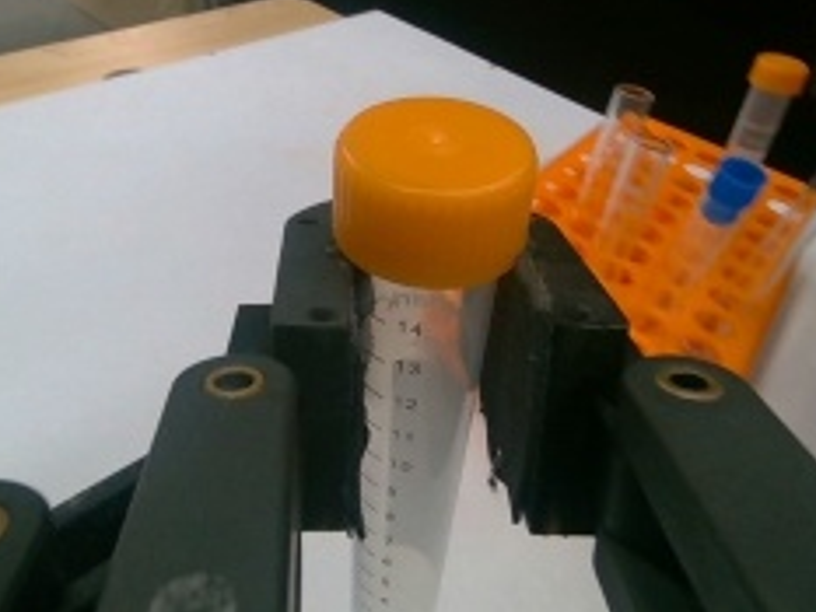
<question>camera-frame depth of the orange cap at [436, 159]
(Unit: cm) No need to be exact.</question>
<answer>Around 8 centimeters.</answer>
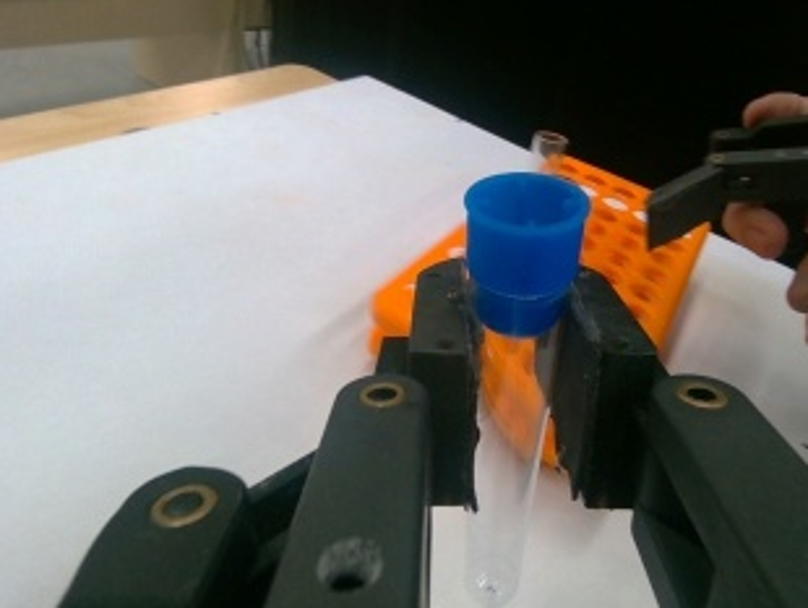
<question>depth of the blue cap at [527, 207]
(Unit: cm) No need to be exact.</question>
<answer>Around 9 centimeters.</answer>
